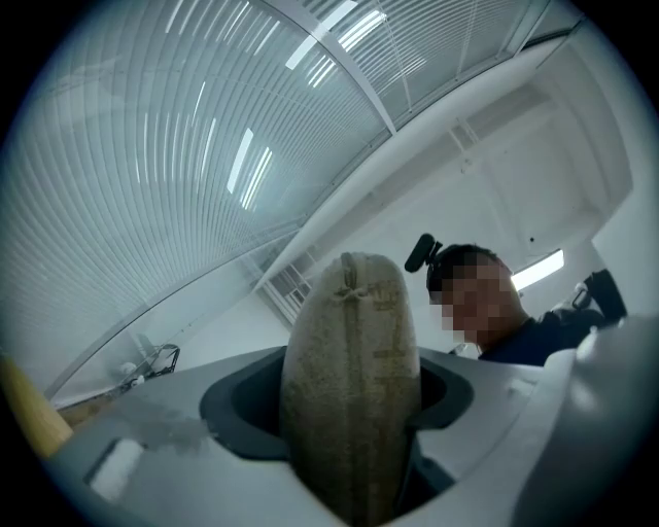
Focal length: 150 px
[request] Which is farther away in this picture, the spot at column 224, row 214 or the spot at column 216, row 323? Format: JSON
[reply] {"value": "spot at column 216, row 323"}
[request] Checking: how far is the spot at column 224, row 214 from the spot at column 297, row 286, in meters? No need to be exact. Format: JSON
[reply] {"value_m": 3.2}
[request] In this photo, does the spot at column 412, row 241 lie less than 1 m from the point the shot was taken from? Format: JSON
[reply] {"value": false}
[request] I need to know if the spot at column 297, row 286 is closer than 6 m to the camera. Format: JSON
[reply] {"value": true}
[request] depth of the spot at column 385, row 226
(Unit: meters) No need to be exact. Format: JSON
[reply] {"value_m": 2.3}
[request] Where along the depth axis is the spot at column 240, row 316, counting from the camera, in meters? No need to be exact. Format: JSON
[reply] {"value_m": 2.8}
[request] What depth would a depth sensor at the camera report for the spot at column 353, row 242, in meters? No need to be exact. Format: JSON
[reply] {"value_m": 2.6}
